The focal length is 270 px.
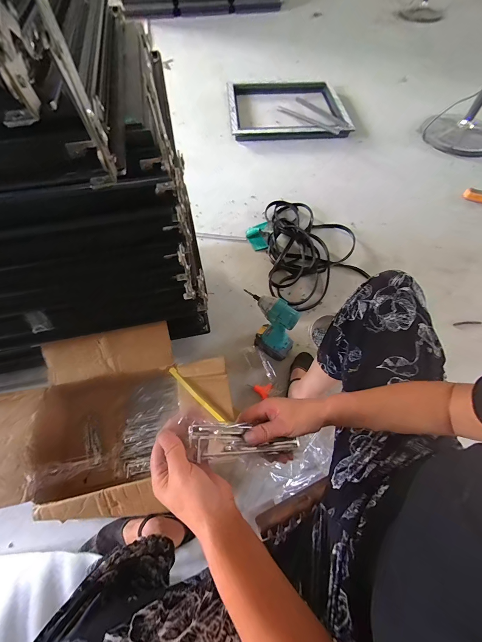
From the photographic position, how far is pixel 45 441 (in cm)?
69.5

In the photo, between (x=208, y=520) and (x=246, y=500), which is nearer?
(x=208, y=520)

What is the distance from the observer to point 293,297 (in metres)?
1.101

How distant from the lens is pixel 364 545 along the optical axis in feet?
1.117

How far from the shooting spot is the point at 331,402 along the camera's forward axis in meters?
0.379

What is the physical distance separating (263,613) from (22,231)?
617mm

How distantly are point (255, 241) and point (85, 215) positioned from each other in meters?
0.871

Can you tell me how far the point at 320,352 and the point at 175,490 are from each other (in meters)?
0.476

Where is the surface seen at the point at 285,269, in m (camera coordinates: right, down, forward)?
(0.192, -0.221, 1.138)

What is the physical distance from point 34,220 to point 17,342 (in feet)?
1.317

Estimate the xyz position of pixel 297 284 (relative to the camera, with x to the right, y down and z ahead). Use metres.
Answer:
(0.238, -0.154, 1.113)

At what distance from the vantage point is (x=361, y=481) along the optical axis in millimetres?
425

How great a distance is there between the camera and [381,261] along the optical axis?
1163 millimetres

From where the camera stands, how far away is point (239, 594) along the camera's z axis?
251 mm

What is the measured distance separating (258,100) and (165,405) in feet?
6.945

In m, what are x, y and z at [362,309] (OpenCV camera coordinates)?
(0.253, -0.023, 0.553)

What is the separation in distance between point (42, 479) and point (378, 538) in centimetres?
72.6

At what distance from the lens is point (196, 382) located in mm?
744

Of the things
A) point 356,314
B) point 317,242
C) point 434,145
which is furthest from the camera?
point 434,145

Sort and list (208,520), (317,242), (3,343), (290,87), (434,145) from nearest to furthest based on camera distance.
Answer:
1. (208,520)
2. (3,343)
3. (317,242)
4. (434,145)
5. (290,87)

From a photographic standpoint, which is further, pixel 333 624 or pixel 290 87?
pixel 290 87

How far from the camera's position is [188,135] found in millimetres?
1635

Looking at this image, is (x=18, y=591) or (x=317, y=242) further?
(x=317, y=242)
